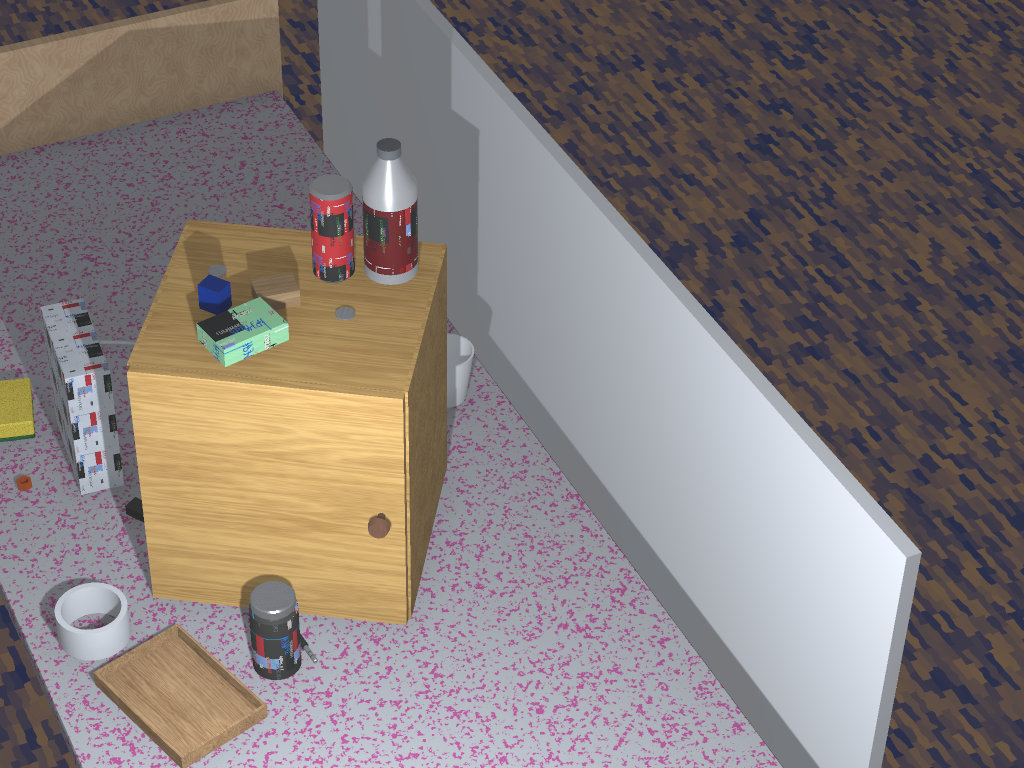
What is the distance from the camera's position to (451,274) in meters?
3.59

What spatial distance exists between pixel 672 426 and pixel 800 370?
1481mm

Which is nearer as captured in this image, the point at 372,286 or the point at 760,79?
the point at 372,286

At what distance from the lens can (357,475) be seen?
2743 millimetres

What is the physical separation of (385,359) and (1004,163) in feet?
8.61

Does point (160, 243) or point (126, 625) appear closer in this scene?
point (126, 625)

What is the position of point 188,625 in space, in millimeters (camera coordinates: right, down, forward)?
(-416, 310, 2896)

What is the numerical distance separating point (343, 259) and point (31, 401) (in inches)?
24.82

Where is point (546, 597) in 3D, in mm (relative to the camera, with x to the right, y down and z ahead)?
(45, 279, 2947)

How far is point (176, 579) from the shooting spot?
9.522ft

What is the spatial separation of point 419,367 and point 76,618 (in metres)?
0.57

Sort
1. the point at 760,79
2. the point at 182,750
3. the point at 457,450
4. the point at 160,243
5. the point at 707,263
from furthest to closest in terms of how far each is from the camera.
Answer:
the point at 760,79 → the point at 707,263 → the point at 160,243 → the point at 457,450 → the point at 182,750

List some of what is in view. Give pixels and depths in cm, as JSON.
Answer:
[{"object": "box", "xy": [242, 331], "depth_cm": 270.5}]

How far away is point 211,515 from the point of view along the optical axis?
9.253 ft

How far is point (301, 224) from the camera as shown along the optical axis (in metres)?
3.57

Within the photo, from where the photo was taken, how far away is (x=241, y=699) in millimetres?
2796

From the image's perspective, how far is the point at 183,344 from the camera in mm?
2728

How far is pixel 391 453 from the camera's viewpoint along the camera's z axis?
2.71 m
